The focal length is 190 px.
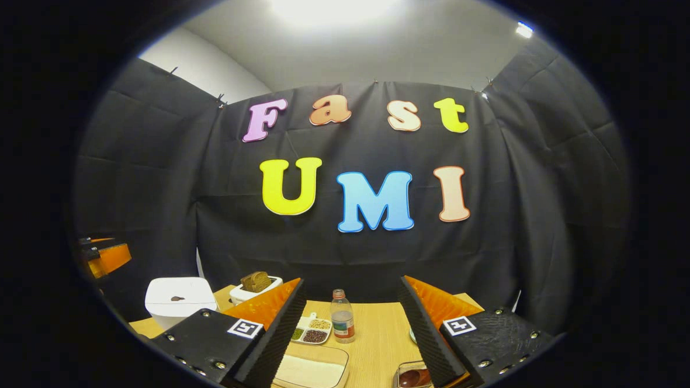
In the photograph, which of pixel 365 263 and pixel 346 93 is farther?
pixel 346 93

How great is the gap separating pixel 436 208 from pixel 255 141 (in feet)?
3.714

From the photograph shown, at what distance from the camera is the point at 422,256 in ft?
2.696

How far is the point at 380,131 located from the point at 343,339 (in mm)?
1066

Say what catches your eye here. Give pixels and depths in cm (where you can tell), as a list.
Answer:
- wooden spoon [411,377]
- water bottle [342,324]
- toaster [241,295]: 44.5 cm
- rice cooker [177,300]

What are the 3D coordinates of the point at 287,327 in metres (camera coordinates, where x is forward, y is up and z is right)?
(0.082, -0.092, -0.036)

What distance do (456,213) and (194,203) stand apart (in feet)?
5.206

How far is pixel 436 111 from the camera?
0.954 metres

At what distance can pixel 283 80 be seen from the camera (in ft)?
7.990

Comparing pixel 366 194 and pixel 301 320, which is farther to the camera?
pixel 366 194

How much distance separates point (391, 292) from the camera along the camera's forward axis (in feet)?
2.660

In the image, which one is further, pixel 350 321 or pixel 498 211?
pixel 498 211

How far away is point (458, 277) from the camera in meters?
0.755

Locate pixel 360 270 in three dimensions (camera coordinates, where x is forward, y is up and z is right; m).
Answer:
(0.854, -0.426, 0.073)

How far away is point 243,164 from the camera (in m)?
1.015

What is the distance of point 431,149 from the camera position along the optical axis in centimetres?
91.2

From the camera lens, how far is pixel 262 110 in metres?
1.091

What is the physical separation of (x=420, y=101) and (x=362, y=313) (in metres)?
1.328
